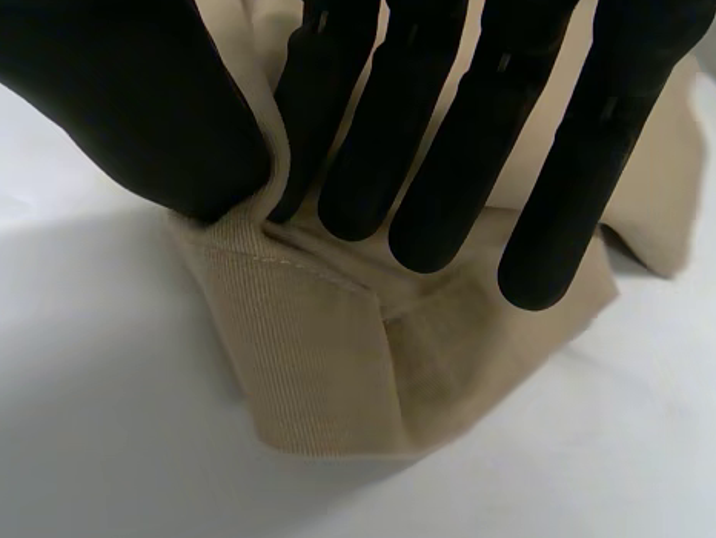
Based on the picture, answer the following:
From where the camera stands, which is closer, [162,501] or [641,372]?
[162,501]

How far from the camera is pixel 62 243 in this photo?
0.651ft

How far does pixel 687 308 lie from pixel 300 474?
0.212 m

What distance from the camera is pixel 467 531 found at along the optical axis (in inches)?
7.65

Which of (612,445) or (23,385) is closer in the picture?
(23,385)

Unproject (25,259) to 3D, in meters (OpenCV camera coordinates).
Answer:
(-0.107, -0.003, 0.191)

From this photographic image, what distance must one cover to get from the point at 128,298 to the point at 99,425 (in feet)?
0.140

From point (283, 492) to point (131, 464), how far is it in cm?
4.5

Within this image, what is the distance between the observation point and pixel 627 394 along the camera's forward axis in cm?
25.2

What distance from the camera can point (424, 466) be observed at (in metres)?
0.202

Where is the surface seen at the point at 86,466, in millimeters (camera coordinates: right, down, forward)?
(-76, 55, 166)

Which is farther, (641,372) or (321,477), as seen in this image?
(641,372)

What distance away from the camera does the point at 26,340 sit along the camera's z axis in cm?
17.8

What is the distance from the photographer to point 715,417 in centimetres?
26.3

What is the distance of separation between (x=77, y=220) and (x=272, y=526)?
0.120 meters

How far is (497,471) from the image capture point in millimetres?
210

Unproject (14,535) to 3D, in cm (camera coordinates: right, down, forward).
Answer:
(-8.9, 6.9, 15.1)

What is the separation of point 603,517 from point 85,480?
17.4cm

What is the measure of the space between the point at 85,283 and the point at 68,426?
47 mm

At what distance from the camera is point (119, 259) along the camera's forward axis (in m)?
0.202

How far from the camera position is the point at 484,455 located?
0.693 feet
